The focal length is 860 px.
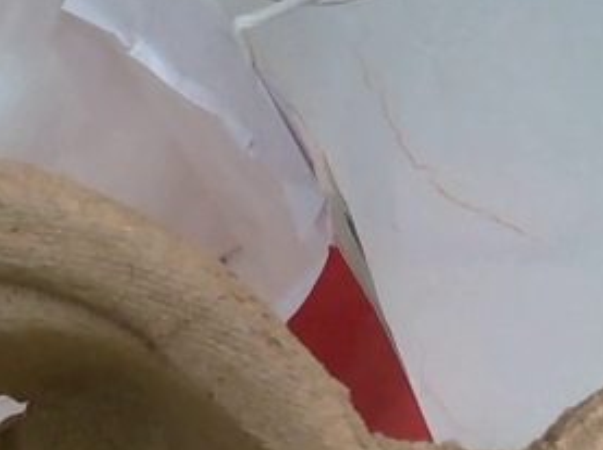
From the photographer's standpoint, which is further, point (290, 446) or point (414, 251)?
point (414, 251)

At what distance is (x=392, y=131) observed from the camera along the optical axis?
1.743 ft

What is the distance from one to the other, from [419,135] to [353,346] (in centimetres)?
32.1

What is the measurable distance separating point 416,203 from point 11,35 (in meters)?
0.248

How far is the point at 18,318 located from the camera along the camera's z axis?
2.64 inches

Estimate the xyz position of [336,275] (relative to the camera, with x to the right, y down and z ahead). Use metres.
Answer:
(0.008, 0.012, 0.196)

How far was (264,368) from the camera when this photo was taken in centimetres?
6.5

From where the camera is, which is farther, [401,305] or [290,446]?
[401,305]

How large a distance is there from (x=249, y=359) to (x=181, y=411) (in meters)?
0.014

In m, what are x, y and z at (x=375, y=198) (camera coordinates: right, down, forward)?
(0.044, -0.015, 0.509)

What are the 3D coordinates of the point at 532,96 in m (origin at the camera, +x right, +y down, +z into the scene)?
(0.137, -0.075, 0.514)

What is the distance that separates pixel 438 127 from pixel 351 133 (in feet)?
0.178

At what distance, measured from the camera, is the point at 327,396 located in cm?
6.6

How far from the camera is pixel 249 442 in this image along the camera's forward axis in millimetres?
67

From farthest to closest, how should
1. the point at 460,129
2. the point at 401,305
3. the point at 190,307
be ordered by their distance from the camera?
the point at 460,129 > the point at 401,305 > the point at 190,307

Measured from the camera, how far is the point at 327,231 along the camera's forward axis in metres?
0.200

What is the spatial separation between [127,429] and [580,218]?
1.328 ft

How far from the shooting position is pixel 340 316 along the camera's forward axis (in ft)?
0.680

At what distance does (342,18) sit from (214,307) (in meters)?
0.549

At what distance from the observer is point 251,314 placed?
6.5 cm

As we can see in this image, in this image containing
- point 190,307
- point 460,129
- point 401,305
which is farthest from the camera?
point 460,129

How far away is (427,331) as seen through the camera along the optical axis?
1.492ft

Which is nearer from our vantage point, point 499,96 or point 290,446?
point 290,446
